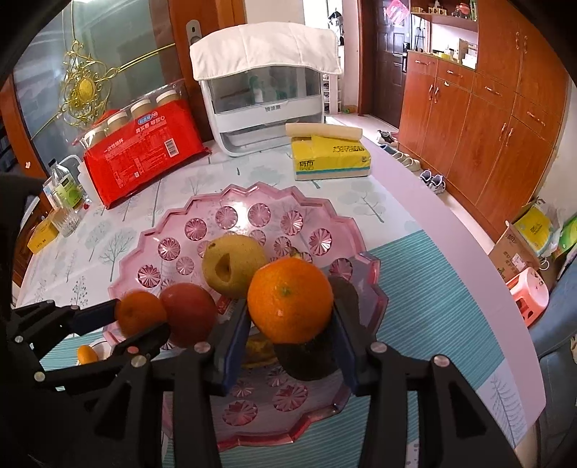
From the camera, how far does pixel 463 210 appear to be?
130.0 centimetres

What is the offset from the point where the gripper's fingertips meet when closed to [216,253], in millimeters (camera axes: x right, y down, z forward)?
(-74, -31, 83)

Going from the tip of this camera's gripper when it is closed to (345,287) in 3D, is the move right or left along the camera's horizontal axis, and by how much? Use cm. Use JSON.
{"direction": "right", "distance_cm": 3.9}

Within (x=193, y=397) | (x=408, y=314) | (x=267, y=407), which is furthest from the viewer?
(x=408, y=314)

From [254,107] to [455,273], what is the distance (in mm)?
443

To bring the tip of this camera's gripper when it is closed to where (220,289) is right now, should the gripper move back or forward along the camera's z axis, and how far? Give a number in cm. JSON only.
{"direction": "forward", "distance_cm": 8.2}

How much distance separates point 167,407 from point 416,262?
314 mm

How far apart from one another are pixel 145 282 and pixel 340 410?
23.4cm

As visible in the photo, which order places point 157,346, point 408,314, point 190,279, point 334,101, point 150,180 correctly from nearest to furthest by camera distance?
point 157,346 < point 408,314 < point 190,279 < point 150,180 < point 334,101

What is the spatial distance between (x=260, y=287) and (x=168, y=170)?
0.508 meters

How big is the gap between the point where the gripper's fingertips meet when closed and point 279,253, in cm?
13.1

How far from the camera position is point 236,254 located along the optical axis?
20.9cm

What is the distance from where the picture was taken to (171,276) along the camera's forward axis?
0.780ft

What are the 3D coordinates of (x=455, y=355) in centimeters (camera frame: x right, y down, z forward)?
(18.5, 12.0, 17.1)

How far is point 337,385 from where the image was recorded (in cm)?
12.6

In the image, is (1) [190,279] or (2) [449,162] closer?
(1) [190,279]

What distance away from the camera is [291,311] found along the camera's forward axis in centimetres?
9.5

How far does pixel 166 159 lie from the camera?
418 mm

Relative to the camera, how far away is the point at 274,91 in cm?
36.5

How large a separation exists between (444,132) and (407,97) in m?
0.491

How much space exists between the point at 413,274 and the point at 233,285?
0.213 metres

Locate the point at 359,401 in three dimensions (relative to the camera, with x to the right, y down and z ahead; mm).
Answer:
(67, 146, 164)

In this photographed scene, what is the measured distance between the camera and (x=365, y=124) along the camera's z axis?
236.4 centimetres

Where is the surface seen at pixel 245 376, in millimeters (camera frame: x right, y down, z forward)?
(-40, 117, 174)

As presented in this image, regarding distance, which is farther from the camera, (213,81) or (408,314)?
(213,81)

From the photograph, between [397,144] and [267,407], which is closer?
[267,407]

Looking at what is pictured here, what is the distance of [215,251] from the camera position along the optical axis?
0.697 feet
